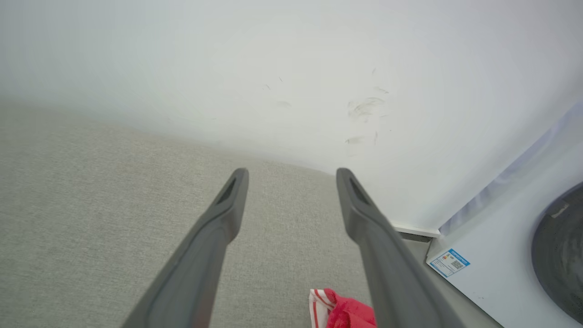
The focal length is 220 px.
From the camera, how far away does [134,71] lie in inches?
18.77

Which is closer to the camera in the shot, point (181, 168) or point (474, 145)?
point (181, 168)

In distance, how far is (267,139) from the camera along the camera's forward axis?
59.0cm

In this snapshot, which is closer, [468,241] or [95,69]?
[95,69]

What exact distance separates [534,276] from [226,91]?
941 mm

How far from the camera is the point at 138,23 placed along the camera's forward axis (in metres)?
0.425

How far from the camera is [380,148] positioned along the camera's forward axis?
24.30 inches

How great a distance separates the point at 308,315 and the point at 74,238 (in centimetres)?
26.4

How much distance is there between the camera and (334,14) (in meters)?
0.428

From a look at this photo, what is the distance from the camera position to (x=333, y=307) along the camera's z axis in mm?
245

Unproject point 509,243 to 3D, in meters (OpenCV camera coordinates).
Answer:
(0.618, 0.232, 0.596)

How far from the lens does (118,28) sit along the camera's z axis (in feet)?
1.404

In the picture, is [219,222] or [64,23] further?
[64,23]

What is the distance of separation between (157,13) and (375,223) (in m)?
0.538

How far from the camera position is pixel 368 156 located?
2.078ft

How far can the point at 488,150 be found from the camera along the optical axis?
62.7 cm

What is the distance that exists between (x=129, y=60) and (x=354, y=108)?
513 mm

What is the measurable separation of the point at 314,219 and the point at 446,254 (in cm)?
66.9

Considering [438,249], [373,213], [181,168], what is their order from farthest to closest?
[438,249], [181,168], [373,213]

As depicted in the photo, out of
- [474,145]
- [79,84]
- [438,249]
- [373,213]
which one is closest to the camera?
[373,213]

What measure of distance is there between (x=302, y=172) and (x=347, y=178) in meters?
0.359

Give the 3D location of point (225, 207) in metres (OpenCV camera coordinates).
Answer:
(-0.024, 0.017, 0.084)

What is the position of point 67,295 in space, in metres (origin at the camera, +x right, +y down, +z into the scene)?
(-0.200, 0.121, 0.188)
